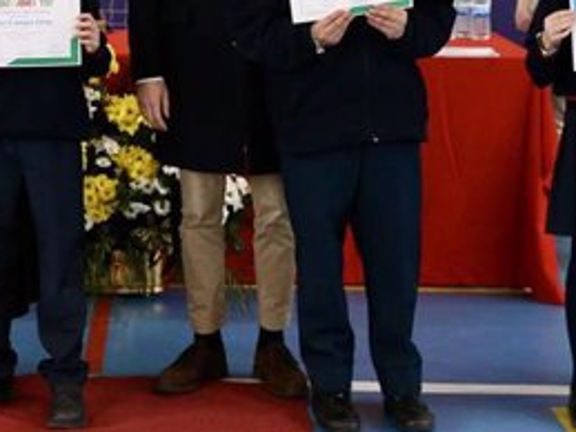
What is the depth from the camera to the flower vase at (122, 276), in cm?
519.5
